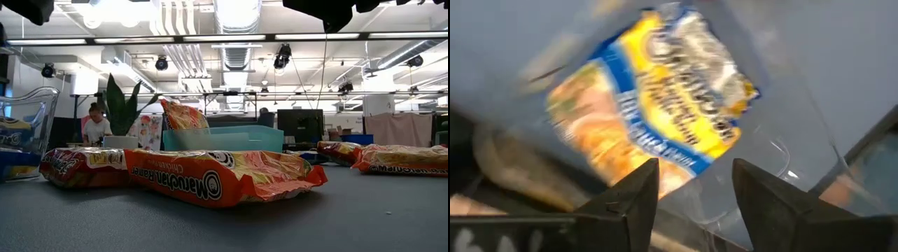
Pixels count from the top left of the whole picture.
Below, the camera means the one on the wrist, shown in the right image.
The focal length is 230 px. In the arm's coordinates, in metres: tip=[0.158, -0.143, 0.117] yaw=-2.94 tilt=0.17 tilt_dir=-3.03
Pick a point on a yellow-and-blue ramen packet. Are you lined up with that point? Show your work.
Yellow-and-blue ramen packet: at (653, 111)
Going straight down, the gripper lands at: (677, 127)
Error right in the image ≈ -0.016 m
Error up in the image ≈ 0.011 m
Image right, in the arm's axes = (cos(yaw), sin(yaw)) = (cos(-2.94), sin(-2.94)) = (-0.980, -0.200)
Image up, in the arm's axes = (-sin(yaw), cos(yaw)) = (0.200, -0.980)
Move = error right · image right + error up · image up = -0.016 · (-0.980, -0.200) + 0.011 · (0.200, -0.980) = (0.018, -0.008) m
New position = tip + move = (0.158, -0.143) + (0.018, -0.008) = (0.176, -0.151) m
Distance to move = √(0.018² + (-0.008)²) = 0.01970 m
Lined up (within 0.02 m)? 0.01970 < 0.02, so yes
